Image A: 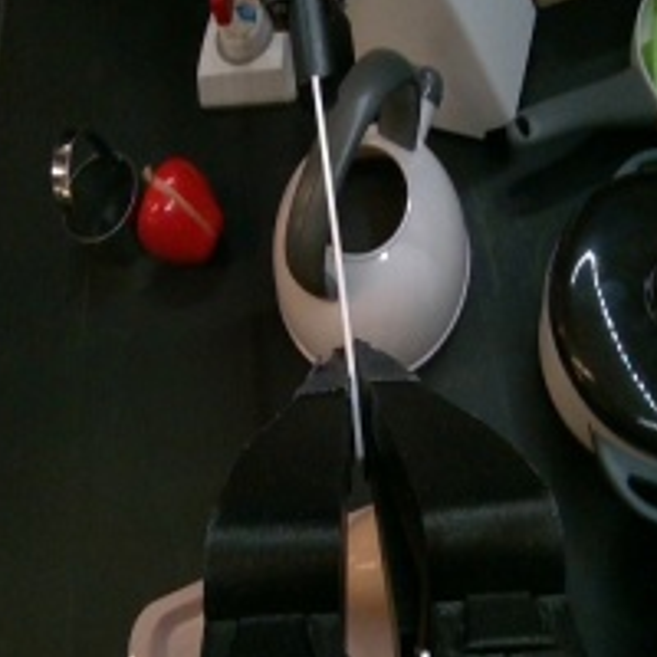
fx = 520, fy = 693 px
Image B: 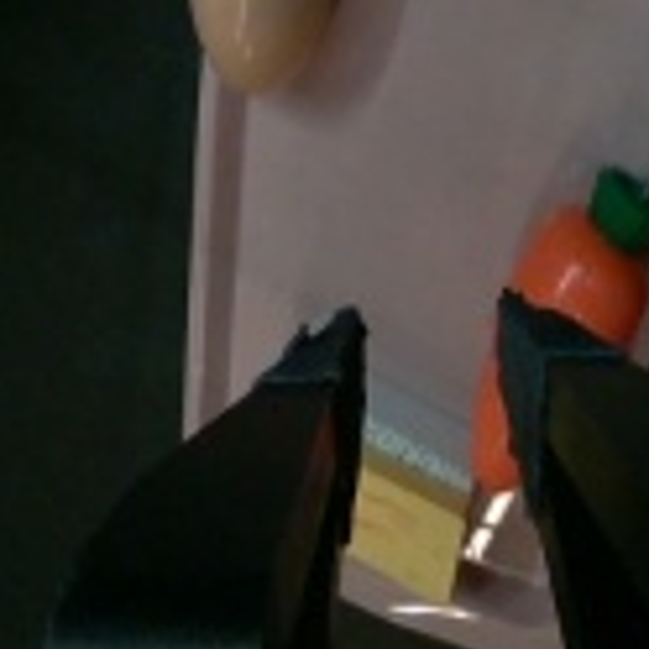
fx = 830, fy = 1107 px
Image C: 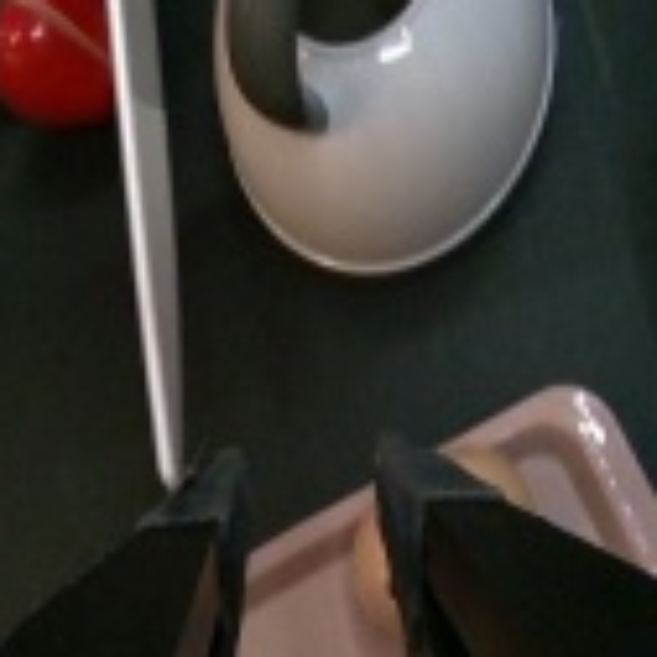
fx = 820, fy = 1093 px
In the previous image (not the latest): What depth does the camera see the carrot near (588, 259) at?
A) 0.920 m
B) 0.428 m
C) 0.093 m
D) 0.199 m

D

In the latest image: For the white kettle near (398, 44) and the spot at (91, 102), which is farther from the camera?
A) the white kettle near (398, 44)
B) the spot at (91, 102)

B

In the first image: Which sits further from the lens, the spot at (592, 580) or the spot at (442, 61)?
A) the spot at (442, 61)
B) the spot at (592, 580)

A

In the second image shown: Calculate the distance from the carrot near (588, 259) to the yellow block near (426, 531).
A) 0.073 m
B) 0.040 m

A

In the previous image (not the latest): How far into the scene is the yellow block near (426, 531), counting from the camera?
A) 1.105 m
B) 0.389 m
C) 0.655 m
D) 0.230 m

D

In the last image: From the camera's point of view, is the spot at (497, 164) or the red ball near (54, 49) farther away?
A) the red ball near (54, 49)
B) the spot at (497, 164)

A

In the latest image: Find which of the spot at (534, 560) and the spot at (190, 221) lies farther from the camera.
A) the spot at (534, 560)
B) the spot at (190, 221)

B

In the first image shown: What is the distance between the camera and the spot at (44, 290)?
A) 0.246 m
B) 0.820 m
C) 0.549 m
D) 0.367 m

D

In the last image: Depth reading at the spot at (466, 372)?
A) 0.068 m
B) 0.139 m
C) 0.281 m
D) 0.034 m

C

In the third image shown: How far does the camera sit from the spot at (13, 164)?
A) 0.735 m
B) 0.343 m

B

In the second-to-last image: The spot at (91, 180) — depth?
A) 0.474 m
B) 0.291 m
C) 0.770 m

B

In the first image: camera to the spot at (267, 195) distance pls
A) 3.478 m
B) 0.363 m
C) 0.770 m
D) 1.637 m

B

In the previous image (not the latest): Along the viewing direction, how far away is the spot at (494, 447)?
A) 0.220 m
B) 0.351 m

A

